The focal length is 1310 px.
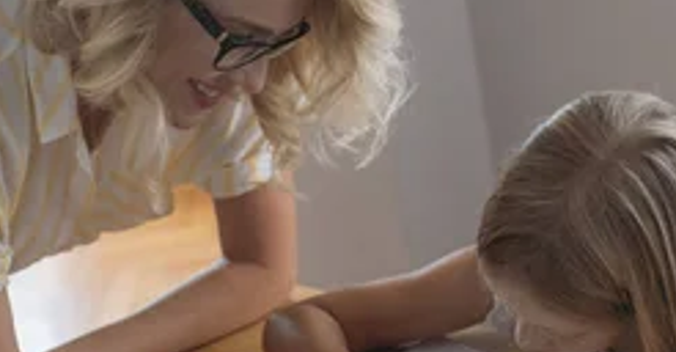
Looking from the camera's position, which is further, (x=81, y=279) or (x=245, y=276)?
(x=81, y=279)

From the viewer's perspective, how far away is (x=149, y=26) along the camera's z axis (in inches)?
42.6

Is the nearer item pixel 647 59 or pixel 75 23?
pixel 75 23

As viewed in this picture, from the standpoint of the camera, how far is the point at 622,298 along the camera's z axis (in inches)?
39.4

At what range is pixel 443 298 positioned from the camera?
121cm

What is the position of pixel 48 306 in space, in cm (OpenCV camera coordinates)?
(-74, 33, 340)

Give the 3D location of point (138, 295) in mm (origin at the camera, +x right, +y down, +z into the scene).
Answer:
(-513, 308, 3400)

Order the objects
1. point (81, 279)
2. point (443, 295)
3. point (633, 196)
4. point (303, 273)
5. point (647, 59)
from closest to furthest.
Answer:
point (633, 196) < point (443, 295) < point (647, 59) < point (303, 273) < point (81, 279)

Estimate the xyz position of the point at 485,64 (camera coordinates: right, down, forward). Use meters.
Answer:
(0.28, -0.21, 2.44)

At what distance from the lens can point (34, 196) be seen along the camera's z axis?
124cm

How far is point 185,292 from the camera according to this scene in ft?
4.34

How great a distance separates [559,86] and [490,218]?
51.8 inches

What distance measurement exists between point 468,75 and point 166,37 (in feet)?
4.58

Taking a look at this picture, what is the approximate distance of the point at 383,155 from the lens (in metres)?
2.39

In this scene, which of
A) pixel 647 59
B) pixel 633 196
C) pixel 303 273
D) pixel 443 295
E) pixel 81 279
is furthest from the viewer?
pixel 81 279

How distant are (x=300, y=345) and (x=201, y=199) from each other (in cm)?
286

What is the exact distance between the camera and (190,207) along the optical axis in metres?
3.96

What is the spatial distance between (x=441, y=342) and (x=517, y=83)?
1.25m

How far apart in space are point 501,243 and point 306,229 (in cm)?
156

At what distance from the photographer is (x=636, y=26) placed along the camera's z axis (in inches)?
85.2

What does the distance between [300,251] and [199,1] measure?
1575 mm

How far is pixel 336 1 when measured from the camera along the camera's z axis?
44.4 inches

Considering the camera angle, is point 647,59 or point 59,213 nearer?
point 59,213
